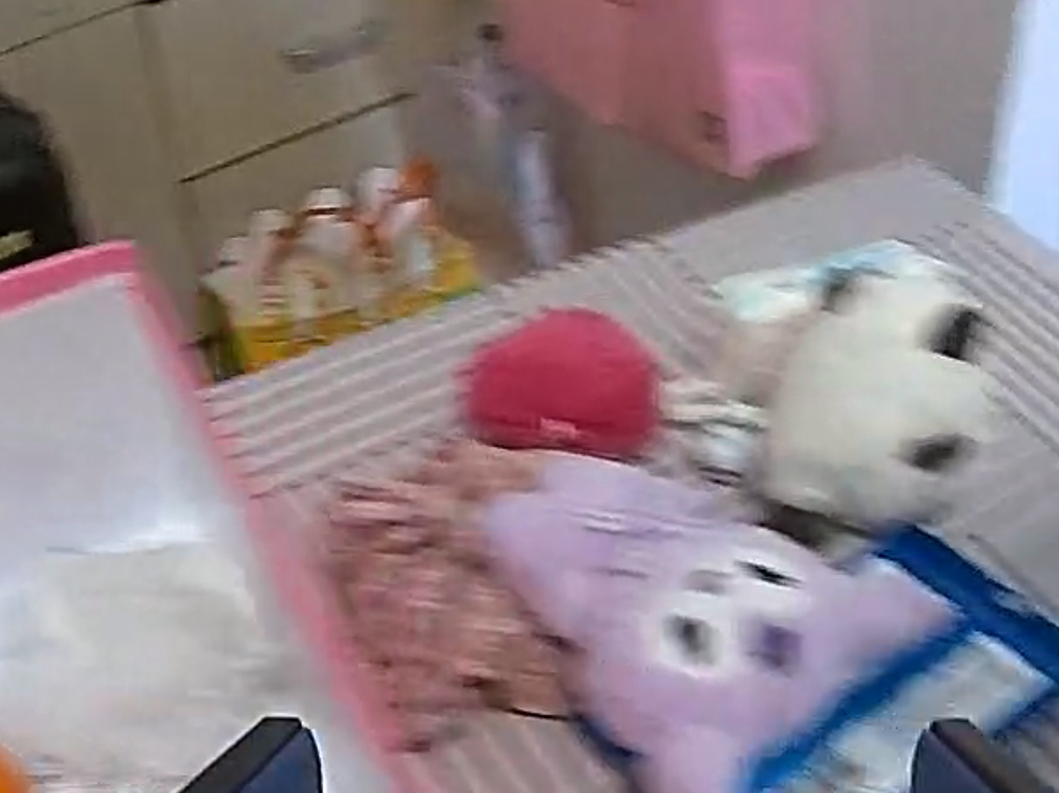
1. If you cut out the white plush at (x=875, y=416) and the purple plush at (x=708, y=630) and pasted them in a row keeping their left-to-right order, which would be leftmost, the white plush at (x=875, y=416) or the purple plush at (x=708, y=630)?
the purple plush
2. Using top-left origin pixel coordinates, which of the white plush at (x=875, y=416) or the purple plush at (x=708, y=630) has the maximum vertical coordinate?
the purple plush
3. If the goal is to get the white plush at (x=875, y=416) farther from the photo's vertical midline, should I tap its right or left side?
left
